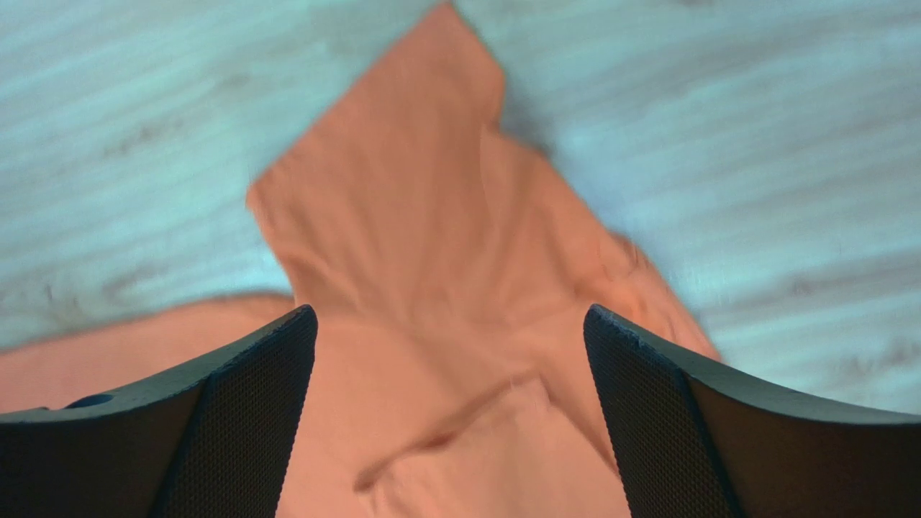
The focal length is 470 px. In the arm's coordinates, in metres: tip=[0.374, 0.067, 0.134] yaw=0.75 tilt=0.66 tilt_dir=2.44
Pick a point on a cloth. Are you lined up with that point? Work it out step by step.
Cloth: pixel (449, 256)
Spot straight below the gripper: (474, 240)
Error right in the picture ≈ -0.015 m
Error up in the picture ≈ -0.009 m
Picture right, in the arm's axes = (cos(yaw), sin(yaw)) = (cos(0.75), sin(0.75)) = (0.732, 0.682)
Picture up, in the arm's axes = (-sin(yaw), cos(yaw)) = (-0.682, 0.732)
Move = error right · picture right + error up · picture up = -0.015 · (0.732, 0.682) + (-0.009) · (-0.682, 0.732) = (-0.005, -0.017) m
Target = tip + move = (0.374, 0.067) + (-0.005, -0.017) = (0.369, 0.050) m
Distance to move = √((-0.005)² + (-0.017)²) = 0.018 m
Lined up (within 0.02 m)? 0.018 < 0.02, so yes
